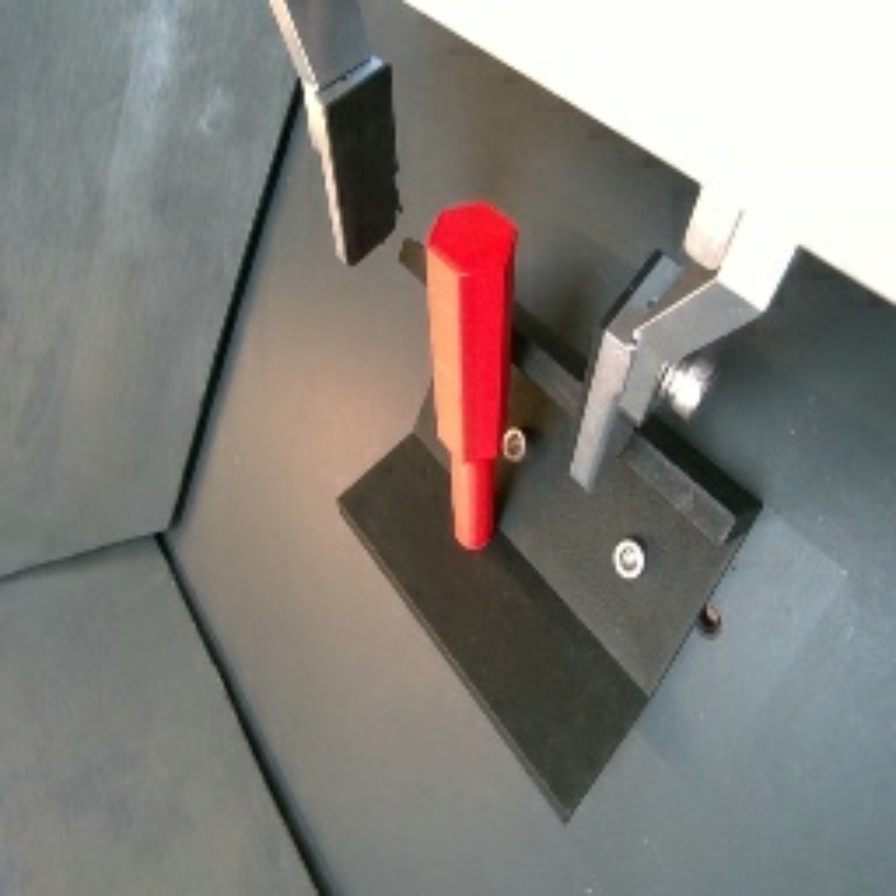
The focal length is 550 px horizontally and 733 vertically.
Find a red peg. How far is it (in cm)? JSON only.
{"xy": [470, 246], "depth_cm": 12.9}
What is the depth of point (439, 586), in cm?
19.8
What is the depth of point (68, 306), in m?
0.317
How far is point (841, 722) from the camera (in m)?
0.151
